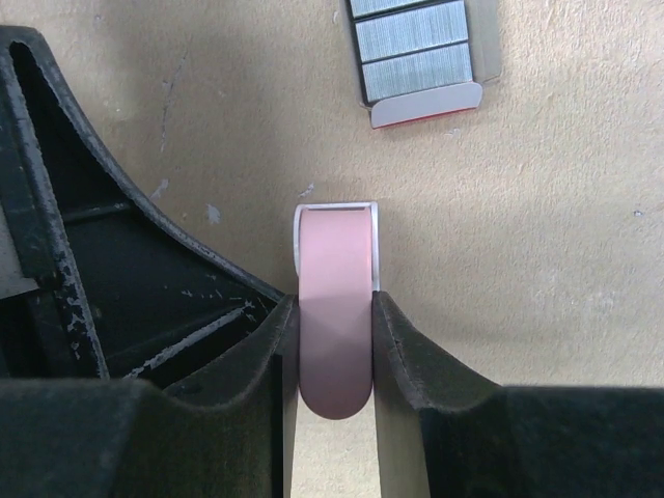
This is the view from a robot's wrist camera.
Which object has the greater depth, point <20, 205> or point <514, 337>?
Point <514, 337>
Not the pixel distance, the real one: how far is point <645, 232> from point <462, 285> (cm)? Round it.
Approximately 7 cm
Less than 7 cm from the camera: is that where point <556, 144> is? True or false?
False
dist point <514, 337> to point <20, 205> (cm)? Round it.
Approximately 16 cm
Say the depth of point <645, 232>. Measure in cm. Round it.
Approximately 16 cm
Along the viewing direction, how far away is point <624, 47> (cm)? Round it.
Approximately 14 cm
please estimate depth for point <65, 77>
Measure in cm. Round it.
Approximately 16 cm
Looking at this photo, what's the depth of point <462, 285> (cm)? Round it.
Approximately 17 cm
